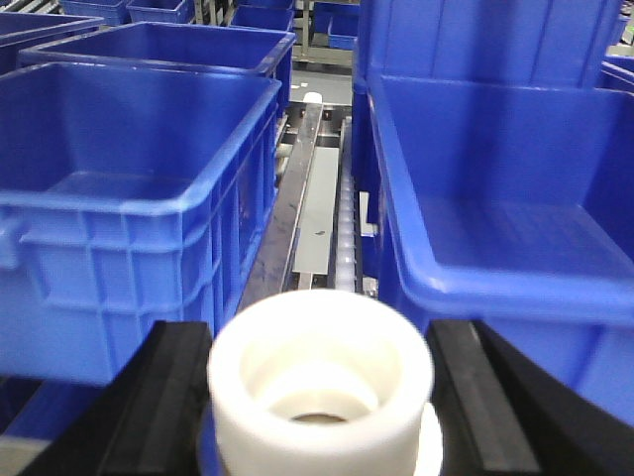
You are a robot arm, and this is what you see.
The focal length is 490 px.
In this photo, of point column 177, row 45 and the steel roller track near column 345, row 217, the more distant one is point column 177, row 45.
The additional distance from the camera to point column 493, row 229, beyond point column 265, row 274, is 10.4cm.
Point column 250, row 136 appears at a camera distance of 47.2cm.
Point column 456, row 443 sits 8.8cm from the camera.
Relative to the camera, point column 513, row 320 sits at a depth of 26.2cm.
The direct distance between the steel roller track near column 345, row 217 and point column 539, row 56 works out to 32.8cm.
